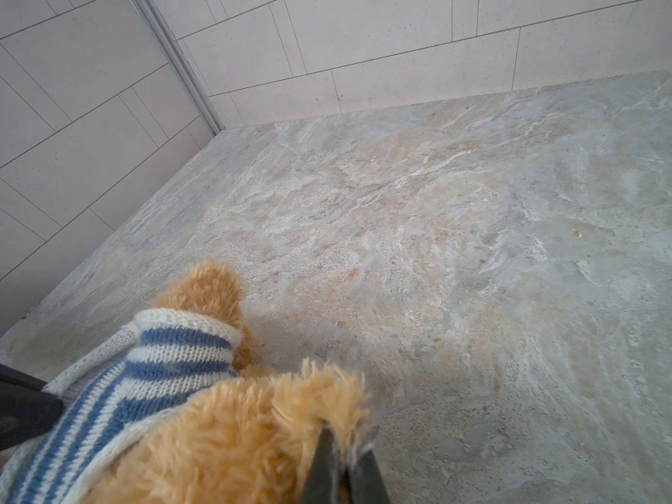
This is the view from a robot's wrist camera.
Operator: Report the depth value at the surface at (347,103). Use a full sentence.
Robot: The surface at (347,103) lies at roughly 64.3 centimetres from the camera.
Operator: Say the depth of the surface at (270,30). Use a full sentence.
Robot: The distance from the camera to the surface at (270,30) is 61.1 centimetres.
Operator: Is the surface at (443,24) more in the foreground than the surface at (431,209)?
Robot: nope
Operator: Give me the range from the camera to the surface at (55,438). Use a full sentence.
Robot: The distance between the lens and the surface at (55,438) is 13.1 centimetres.
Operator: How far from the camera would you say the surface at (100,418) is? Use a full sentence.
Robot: From the viewpoint of this photo, the surface at (100,418) is 12.4 centimetres away.
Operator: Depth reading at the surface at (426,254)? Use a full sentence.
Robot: Along the camera's viewing axis, the surface at (426,254) is 31.0 centimetres out.
